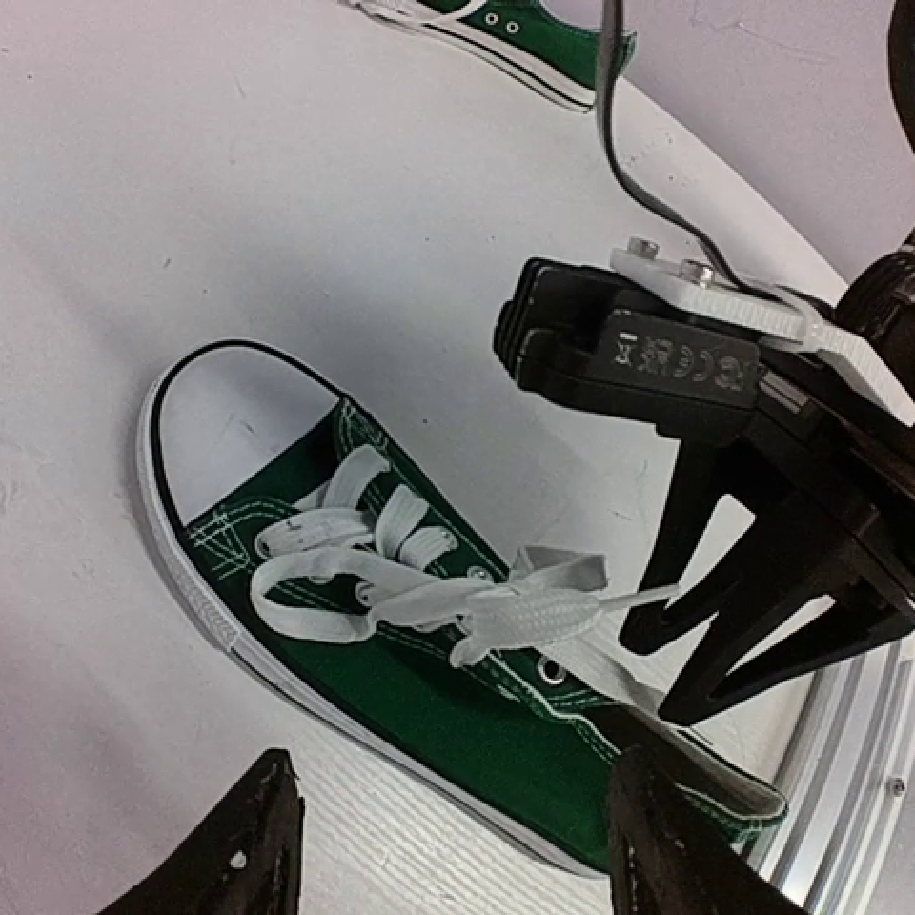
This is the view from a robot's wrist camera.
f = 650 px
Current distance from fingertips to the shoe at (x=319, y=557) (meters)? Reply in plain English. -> Distance is 0.098 m.
